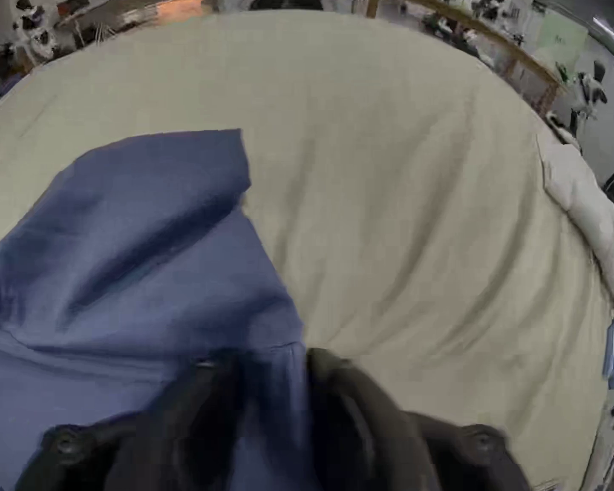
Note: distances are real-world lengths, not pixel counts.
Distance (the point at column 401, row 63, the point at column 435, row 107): 113 millimetres
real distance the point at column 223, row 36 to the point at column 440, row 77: 345 millimetres
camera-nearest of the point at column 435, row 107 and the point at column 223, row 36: The point at column 435, row 107
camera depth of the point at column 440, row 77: 280 millimetres
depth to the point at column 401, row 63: 278 millimetres
